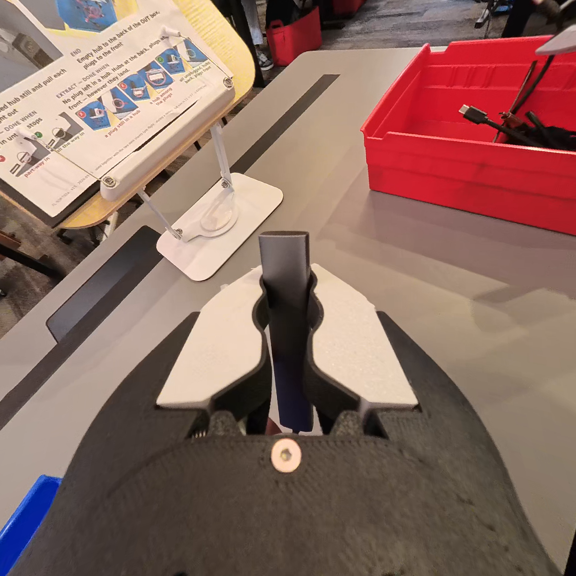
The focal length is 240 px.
The camera is separated from the grey counter at [405, 296] by 30.0cm.
From the camera's viewpoint, the closer of the red plastic bin at [467, 168] and the slim dark grey hub at [285, 265] is the slim dark grey hub.
The range from the camera to the printed instruction sheet at [93, 93] is 26.5cm.
The distance from the camera to the white stand at [218, 215] is 44.7cm.
